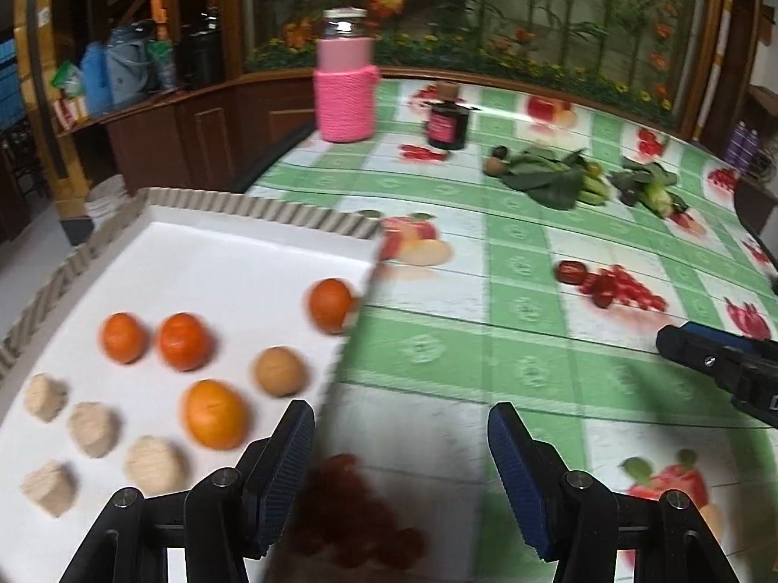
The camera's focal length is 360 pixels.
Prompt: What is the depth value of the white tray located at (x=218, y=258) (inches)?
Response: 10 inches

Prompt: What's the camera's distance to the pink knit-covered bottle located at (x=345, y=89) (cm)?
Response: 38 centimetres

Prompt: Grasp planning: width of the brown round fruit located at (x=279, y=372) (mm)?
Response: 28 millimetres

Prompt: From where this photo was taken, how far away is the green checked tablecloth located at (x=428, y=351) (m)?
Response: 0.21 metres

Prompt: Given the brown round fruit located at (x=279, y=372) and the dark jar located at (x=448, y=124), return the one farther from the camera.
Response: the dark jar

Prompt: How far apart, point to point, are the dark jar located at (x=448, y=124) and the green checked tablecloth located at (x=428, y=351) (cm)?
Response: 34 centimetres

